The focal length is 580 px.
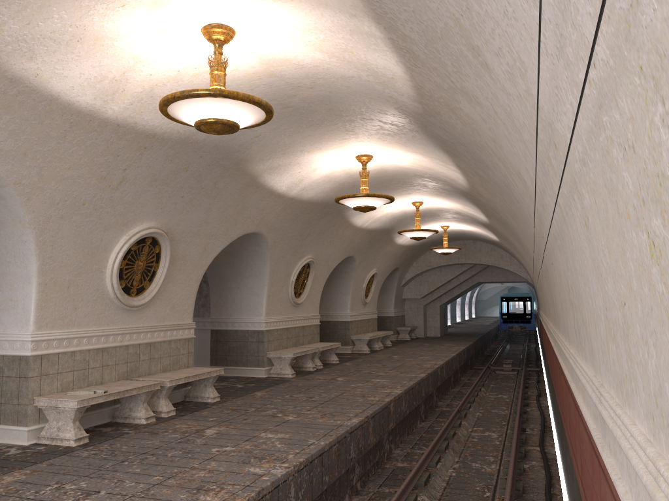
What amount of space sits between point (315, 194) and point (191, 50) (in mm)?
5876

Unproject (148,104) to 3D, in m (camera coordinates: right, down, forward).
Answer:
(-2.00, -1.57, 6.24)

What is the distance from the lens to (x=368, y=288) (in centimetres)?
1949

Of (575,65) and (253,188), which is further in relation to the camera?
(253,188)

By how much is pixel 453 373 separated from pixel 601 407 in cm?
1609

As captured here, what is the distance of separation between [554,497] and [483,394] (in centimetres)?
898

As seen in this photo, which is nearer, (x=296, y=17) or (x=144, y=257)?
(x=296, y=17)

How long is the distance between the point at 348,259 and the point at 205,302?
17.9 ft

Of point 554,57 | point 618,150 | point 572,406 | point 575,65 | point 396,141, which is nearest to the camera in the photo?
point 618,150

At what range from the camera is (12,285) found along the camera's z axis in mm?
6599

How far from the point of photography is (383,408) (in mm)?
8781

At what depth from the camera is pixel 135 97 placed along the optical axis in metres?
6.03

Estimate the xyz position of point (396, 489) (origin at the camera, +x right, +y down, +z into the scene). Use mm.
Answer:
(849, 3293, 7969)

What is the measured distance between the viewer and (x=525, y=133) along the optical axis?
9.17ft

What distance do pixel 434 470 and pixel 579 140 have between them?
27.1 ft

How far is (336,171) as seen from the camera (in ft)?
34.4

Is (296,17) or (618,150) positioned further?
(296,17)

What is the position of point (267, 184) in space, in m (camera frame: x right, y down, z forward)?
(-1.12, -1.10, 9.69)

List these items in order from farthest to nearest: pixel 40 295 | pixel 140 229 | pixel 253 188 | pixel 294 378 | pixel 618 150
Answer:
pixel 294 378, pixel 253 188, pixel 140 229, pixel 40 295, pixel 618 150

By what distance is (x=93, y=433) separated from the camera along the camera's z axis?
22.7ft

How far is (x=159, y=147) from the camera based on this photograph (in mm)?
7044

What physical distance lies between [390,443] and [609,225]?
8.95 meters

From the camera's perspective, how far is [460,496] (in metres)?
8.02
